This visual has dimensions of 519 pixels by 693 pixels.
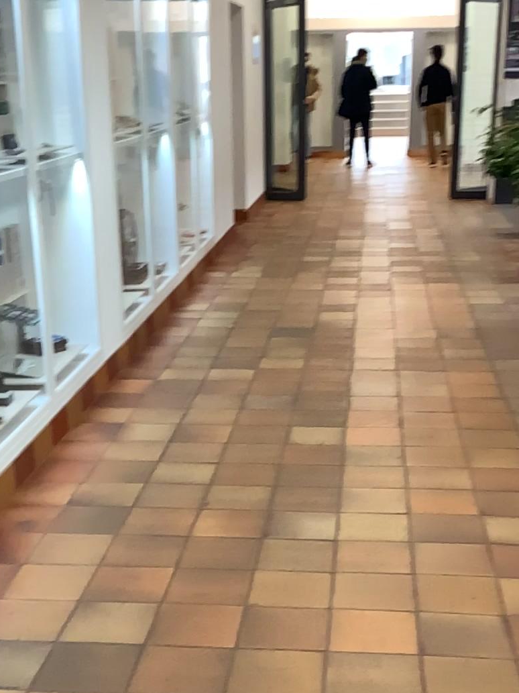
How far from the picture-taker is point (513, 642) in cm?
287

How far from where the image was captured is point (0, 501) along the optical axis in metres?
3.91

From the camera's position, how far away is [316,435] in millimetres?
4574

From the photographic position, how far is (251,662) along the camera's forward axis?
2.79m

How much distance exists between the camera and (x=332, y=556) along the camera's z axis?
341 cm

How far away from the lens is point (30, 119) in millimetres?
4870

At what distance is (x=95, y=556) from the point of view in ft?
11.3

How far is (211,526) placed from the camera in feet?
12.0

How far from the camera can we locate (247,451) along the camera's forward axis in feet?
14.5
